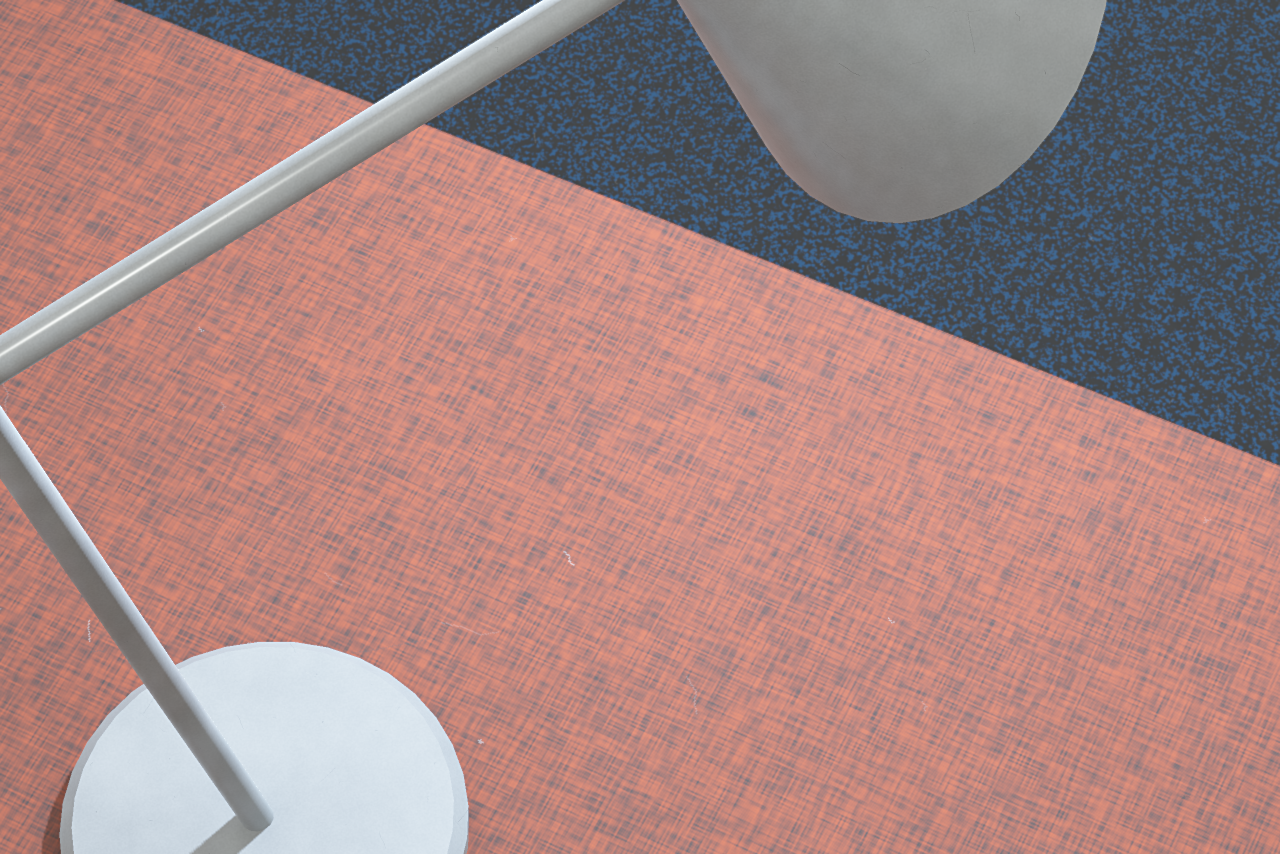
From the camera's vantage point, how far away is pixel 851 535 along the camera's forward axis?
1352 mm

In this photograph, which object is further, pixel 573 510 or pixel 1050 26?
pixel 573 510

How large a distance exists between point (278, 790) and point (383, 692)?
0.054 meters

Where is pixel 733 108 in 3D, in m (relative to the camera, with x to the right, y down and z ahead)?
(0.063, -0.216, 2.397)

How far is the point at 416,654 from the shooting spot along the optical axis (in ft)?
4.345

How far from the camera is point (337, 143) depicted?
0.970m

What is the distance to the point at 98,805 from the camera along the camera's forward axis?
127.1 cm

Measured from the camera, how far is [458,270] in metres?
1.419

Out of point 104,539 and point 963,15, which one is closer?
point 963,15

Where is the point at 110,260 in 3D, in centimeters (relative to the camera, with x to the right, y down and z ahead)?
(-21.3, -6.7, 142.1)

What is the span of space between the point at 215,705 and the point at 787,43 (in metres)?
0.429

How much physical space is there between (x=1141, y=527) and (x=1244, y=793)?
117 millimetres

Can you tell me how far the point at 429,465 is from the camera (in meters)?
1.369

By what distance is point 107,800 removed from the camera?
1272 mm

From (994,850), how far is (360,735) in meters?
0.234

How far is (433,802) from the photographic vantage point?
1.271 meters

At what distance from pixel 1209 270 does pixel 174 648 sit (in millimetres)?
1156

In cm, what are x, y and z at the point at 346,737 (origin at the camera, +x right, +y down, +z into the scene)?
(-10.7, 11.3, 128.5)

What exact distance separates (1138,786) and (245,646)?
0.333m

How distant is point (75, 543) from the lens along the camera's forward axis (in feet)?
3.495

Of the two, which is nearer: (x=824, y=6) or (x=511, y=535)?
(x=824, y=6)
